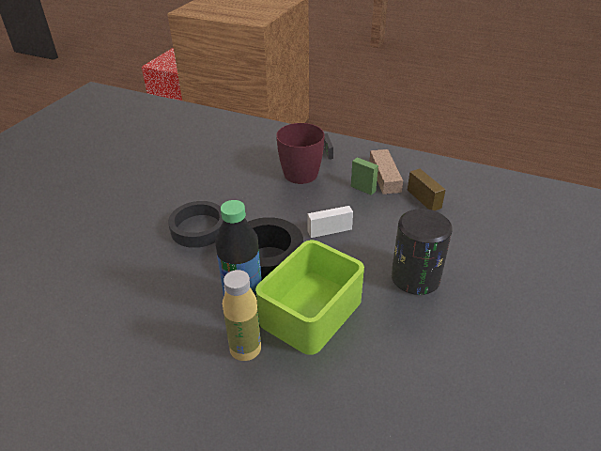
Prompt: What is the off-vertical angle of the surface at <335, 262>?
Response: 0 deg

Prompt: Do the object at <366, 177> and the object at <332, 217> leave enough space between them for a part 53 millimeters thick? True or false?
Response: True

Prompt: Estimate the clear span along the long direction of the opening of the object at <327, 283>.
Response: 120 millimeters

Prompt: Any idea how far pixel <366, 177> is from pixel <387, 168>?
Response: 58 millimeters

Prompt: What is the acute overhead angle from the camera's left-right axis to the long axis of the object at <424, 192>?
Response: 64 deg

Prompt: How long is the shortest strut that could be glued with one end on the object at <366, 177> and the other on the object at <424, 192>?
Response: 59 millimeters

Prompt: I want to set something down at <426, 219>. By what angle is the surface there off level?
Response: 0 deg

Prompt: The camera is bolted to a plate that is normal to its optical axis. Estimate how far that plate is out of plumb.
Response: 40 deg

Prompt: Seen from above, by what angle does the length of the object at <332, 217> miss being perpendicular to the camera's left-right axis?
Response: 74 deg

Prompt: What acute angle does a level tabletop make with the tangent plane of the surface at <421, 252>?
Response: 90 deg

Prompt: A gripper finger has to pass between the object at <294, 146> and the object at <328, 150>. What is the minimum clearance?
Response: 37 millimeters

